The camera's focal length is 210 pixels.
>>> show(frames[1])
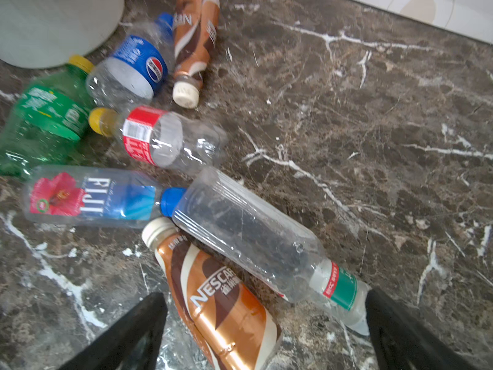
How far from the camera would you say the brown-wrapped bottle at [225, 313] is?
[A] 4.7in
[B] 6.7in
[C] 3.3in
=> [B]
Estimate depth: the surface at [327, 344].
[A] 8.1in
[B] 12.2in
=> [A]
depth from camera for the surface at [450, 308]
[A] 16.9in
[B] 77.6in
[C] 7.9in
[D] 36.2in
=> [C]
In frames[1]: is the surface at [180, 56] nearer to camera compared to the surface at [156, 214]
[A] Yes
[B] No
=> [B]
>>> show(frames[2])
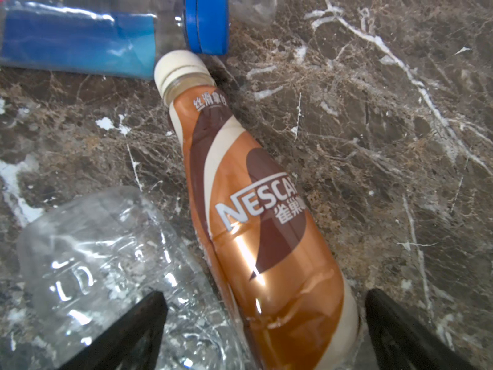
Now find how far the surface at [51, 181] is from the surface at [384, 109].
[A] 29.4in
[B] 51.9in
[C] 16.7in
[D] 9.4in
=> [D]
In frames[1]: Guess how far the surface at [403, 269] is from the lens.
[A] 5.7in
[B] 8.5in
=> [B]
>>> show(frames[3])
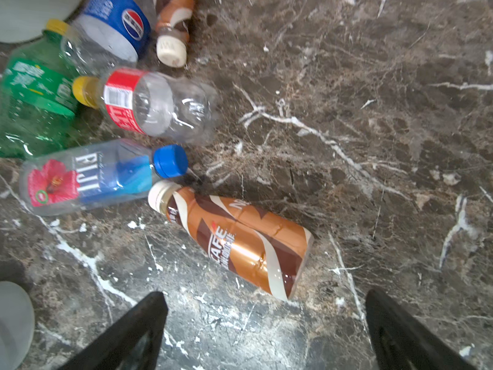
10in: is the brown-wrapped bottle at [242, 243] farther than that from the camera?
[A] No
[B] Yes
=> [A]
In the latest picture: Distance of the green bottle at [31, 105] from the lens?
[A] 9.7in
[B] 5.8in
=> [A]
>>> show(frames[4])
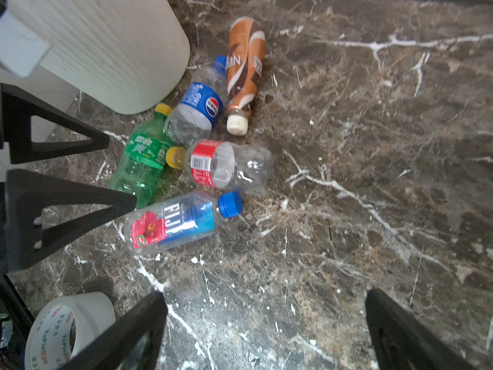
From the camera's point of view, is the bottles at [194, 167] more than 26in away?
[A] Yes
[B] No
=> [B]
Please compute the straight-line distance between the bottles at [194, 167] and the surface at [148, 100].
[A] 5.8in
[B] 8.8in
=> [B]
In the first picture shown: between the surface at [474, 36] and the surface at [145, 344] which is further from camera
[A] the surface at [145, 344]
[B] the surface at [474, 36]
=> [B]
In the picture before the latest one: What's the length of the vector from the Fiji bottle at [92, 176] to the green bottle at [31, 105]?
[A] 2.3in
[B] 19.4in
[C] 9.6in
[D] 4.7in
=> [D]
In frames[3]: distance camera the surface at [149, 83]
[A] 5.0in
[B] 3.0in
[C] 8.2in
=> [C]
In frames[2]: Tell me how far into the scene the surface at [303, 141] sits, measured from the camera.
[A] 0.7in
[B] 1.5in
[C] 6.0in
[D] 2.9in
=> [C]
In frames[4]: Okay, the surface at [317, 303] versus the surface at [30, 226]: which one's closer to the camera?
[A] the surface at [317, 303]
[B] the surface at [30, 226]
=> [B]
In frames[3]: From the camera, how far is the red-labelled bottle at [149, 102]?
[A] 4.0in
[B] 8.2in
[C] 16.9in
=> [B]
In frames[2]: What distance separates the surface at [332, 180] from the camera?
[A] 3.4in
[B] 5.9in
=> [B]
